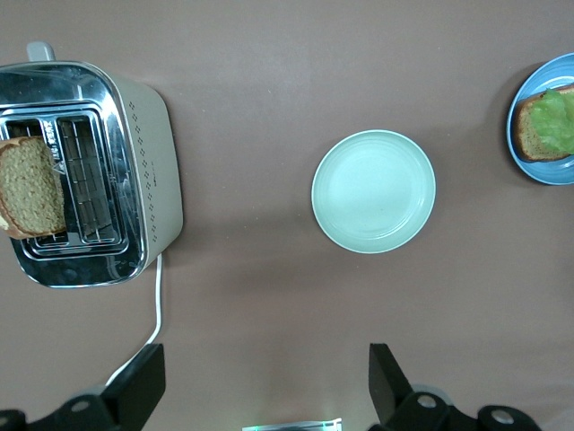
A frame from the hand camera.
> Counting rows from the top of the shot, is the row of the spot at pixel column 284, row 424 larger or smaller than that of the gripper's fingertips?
The row number is larger for the spot at pixel column 284, row 424.
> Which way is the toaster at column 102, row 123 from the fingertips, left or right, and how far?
Just about 188 mm left.
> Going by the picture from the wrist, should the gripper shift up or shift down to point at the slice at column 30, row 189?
Camera frame says up.
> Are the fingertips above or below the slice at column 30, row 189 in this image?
The fingertips appear below the slice at column 30, row 189 in the image.
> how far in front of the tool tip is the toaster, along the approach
213 mm ahead.
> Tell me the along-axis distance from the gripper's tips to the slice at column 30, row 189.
209 mm ahead.
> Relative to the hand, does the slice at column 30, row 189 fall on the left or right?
I'd say left.
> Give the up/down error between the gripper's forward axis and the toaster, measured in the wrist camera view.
You need 145 mm up.
